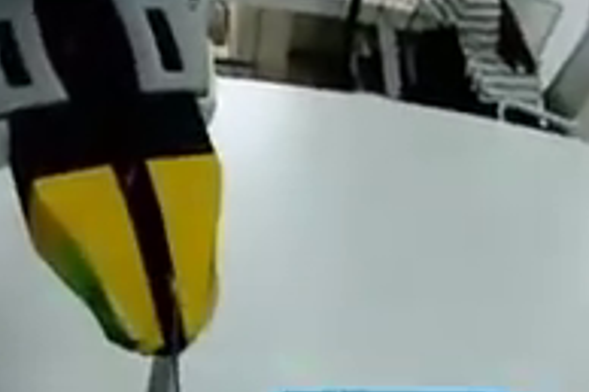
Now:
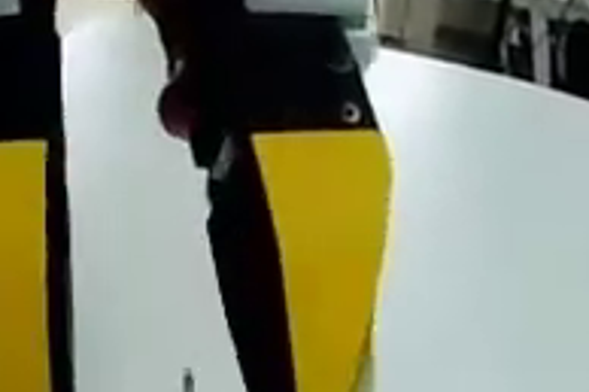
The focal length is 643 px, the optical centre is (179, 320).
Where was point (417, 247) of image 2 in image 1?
[279, 242]
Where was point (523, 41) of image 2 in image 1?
[373, 53]
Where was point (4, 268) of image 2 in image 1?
[61, 229]
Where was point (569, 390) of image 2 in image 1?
[415, 334]
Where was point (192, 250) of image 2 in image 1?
hidden
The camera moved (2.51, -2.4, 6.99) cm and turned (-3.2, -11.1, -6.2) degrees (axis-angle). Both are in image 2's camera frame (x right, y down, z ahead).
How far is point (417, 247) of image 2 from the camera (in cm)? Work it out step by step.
In image 1: (279, 242)
Lens distortion: too large to triangulate
Depth by eye ≈ 33.1 cm
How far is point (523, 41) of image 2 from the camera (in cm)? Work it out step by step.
In image 1: (373, 53)
Lens distortion: too large to triangulate
Depth by eye ≈ 192.4 cm
